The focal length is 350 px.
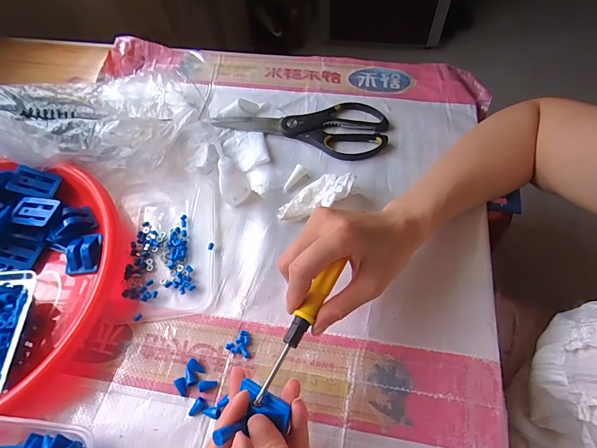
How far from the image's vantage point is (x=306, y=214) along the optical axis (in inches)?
15.43

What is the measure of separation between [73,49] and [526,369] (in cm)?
80.2

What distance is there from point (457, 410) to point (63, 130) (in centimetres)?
49.6

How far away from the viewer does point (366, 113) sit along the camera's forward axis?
0.475 meters

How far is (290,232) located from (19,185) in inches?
12.02

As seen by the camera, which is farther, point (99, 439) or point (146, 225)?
point (146, 225)

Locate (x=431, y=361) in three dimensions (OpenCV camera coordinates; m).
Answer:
(0.119, 0.123, 0.316)

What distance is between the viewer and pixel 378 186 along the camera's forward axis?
417 millimetres

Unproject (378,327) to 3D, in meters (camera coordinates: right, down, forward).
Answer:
(0.076, 0.097, 0.334)

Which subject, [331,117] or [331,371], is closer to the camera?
[331,371]

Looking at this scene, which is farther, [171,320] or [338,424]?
[171,320]

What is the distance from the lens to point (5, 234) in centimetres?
37.6

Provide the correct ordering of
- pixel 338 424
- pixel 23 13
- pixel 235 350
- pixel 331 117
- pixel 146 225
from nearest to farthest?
pixel 338 424
pixel 235 350
pixel 146 225
pixel 331 117
pixel 23 13

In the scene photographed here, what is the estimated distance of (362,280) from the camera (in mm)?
280

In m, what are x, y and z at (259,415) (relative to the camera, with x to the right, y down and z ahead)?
(-0.027, 0.130, 0.241)

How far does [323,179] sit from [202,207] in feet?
0.477

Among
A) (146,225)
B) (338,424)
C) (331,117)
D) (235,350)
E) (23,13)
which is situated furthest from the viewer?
(23,13)

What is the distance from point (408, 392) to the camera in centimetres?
30.4

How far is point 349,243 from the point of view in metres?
0.263

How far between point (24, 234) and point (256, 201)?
0.249 metres

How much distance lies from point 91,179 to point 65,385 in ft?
0.710

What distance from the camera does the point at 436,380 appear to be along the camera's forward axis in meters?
0.308

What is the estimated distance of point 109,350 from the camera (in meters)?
0.342
